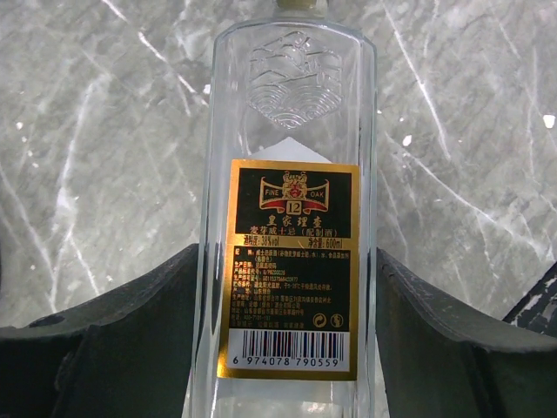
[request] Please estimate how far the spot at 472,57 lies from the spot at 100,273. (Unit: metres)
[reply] They're about 0.298 metres apart.
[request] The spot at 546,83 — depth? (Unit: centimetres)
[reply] About 25.9 centimetres.
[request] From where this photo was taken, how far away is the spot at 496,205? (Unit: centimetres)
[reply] It's 25.2 centimetres away.
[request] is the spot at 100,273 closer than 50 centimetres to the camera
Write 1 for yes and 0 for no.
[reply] 1
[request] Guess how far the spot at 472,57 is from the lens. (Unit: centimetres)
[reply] About 26.1 centimetres.
